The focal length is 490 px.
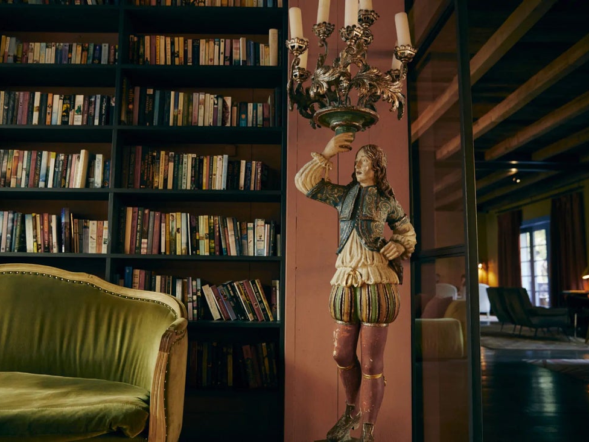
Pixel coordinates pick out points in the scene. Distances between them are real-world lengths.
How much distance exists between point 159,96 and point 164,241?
82 cm

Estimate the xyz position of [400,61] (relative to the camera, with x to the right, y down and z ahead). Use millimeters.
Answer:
(452, -682, 2094)

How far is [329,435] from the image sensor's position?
201 centimetres

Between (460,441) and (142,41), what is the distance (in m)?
2.62

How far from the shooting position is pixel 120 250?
8.87ft

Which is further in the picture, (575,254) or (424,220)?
(575,254)

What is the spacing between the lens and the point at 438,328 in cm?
233

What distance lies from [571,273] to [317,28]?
942 centimetres

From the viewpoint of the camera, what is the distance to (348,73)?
192 cm

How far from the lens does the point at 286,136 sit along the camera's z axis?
2.70 metres

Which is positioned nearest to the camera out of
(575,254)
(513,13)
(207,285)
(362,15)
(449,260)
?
(362,15)

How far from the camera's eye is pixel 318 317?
261 cm

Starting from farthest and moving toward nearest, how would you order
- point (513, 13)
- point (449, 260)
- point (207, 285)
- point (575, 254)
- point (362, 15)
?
point (575, 254), point (513, 13), point (207, 285), point (449, 260), point (362, 15)

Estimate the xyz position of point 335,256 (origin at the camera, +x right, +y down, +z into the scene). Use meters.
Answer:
(0.22, 0.19, 2.64)

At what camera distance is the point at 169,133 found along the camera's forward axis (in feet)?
9.13

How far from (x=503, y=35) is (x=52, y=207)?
11.8 feet

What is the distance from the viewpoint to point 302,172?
207 cm

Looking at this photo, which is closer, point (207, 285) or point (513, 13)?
point (207, 285)

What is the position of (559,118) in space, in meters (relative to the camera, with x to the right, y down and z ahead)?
(3.43, -1.33, 6.33)

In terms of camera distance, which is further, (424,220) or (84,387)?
(424,220)

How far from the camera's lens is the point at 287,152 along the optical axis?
8.80 feet

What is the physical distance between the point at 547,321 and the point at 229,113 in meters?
6.87

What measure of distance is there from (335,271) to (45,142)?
196 centimetres
